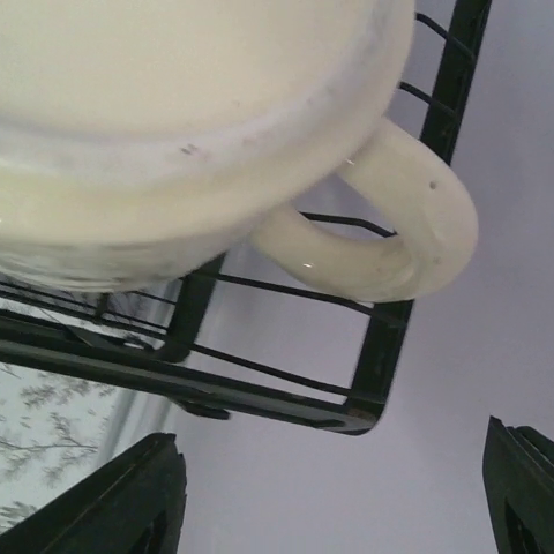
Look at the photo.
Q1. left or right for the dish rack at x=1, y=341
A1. left

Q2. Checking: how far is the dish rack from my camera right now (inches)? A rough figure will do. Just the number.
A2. 4

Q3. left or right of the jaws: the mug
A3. left

